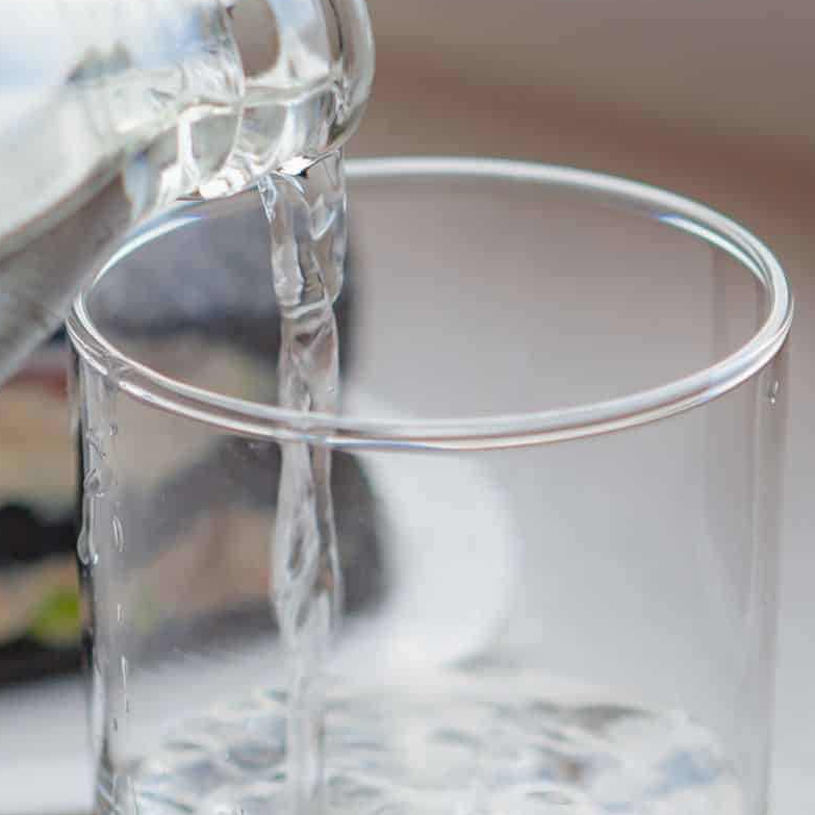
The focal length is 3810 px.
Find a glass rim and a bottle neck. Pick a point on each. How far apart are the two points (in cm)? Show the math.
Glass rim: at (467, 425), depth ≈ 38.4 cm
Bottle neck: at (245, 41), depth ≈ 40.3 cm
Gap in the image plane ≈ 4.6 cm
Depth gap = 40.3 - 38.4 = 1.9 cm
Straight-line distance = √(gap in the image plane² + depth gap²) = √(4.6² + 1.9²) = 5.0 cm
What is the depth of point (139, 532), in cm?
41.3
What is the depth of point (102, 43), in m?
0.401
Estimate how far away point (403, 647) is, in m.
0.466
